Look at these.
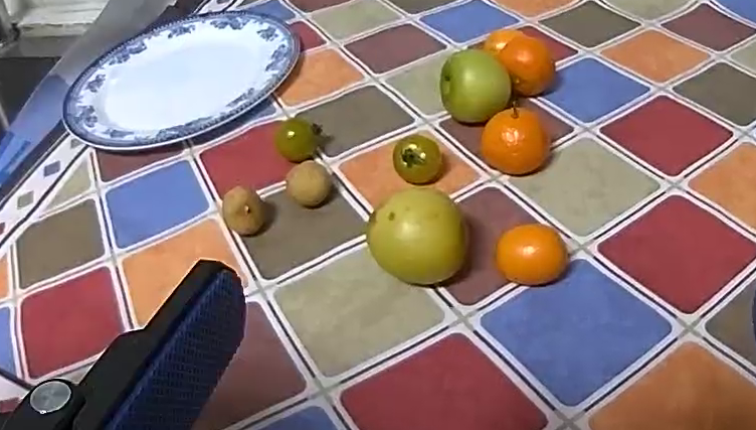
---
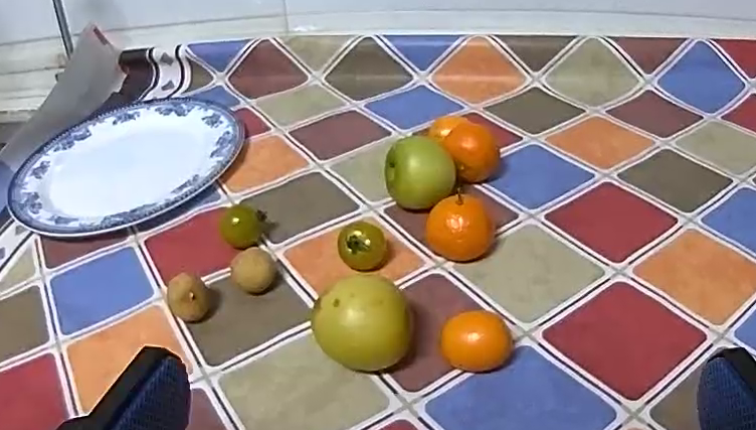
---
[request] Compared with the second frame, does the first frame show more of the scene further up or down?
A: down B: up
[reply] A
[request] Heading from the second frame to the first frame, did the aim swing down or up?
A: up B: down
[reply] B
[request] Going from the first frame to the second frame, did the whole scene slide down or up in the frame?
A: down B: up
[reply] A
